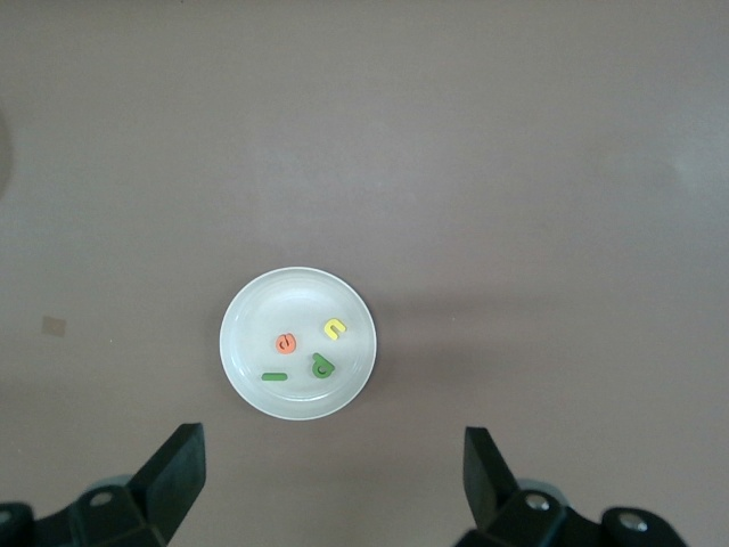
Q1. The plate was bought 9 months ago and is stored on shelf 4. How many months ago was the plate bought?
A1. The plate was bought 9 months ago.

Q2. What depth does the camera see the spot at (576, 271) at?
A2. 0.58 m

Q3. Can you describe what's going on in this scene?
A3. A camera looks down on a plain, slightly scuffed surface with a single round plate on it. Four small shapes, some of them like letters, are spread out on the plate. Two gripper fingers reach in from the bottom corners without touching anything.

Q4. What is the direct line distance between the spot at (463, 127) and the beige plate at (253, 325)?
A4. 0.37 m

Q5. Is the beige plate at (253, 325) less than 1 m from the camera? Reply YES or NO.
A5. YES

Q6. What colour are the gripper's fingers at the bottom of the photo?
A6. Black

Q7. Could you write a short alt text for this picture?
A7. A round dish holding a few small colourful pieces sits on a plain surface in front of a robot gripper.

